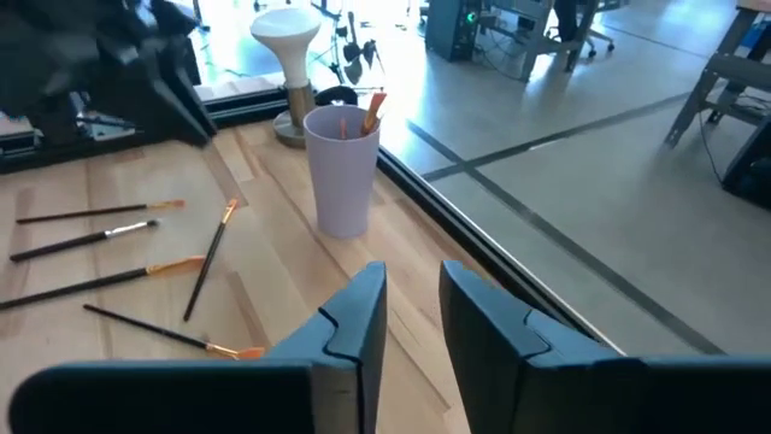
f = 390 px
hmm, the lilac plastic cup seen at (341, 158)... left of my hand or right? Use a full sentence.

The lateral correction needed for the lilac plastic cup seen at (341, 158) is to the left.

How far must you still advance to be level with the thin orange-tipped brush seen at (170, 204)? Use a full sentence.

Along the gripper's pointing direction, the thin orange-tipped brush seen at (170, 204) lies ahead of the fingertips by 35 centimetres.

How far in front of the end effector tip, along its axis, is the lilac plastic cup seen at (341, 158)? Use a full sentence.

The along-axis distance from the fingertips to the lilac plastic cup seen at (341, 158) works out to 27 centimetres.

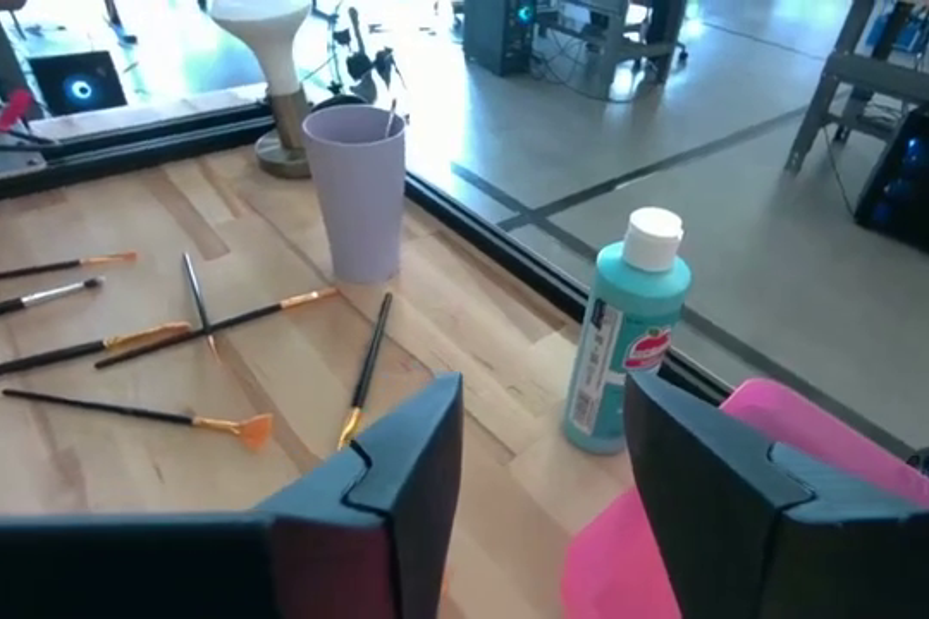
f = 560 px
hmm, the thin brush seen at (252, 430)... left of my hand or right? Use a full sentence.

The lateral correction needed for the thin brush seen at (252, 430) is to the left.

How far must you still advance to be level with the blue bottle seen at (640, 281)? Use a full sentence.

Along the gripper's pointing direction, the blue bottle seen at (640, 281) lies ahead of the fingertips by 17 centimetres.

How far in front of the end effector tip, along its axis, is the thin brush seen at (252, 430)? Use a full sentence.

The along-axis distance from the fingertips to the thin brush seen at (252, 430) works out to 21 centimetres.

